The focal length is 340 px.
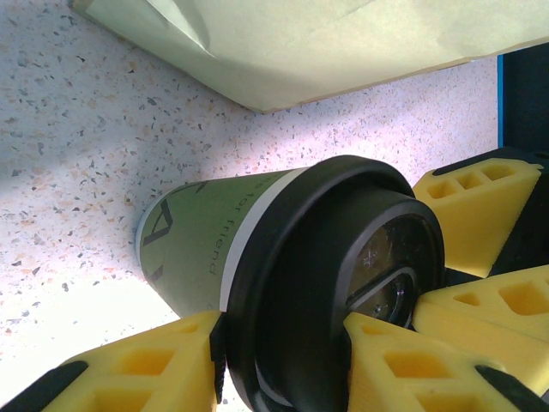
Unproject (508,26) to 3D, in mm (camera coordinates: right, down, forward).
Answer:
(68, -52, 96)

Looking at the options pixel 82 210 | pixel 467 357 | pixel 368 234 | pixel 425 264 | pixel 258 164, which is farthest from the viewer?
pixel 258 164

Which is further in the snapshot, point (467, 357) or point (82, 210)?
point (82, 210)

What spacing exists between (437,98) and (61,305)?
1.366 feet

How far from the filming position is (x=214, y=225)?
0.363 ft

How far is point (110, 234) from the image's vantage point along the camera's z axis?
0.161 metres

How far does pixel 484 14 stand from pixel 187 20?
9.6 cm

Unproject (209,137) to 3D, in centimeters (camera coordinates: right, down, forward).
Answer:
(-3.7, -3.9, 19.3)

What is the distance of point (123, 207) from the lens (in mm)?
164

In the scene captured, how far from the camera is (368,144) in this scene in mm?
304

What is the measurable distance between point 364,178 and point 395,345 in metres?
0.051

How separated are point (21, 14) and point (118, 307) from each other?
5.26 inches

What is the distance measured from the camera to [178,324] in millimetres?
80

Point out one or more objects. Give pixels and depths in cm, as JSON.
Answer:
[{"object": "tall pale green bag", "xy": [326, 43], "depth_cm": 12.2}, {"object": "pale green paper cup", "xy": [201, 245], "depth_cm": 11.1}]

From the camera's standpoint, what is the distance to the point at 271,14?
11.2 centimetres

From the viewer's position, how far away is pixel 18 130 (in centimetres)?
13.3

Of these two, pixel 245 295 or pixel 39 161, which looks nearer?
pixel 245 295

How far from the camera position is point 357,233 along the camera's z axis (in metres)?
0.083
